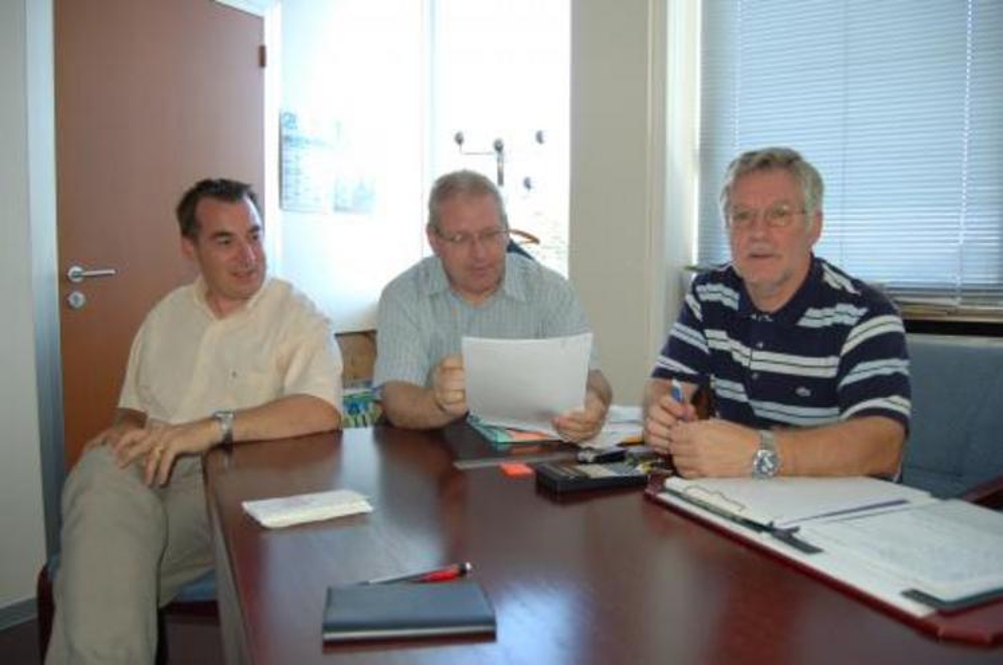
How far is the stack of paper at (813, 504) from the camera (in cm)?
110.6
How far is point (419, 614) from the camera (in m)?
0.77
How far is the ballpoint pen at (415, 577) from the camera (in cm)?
88.5
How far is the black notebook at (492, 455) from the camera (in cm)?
148.8
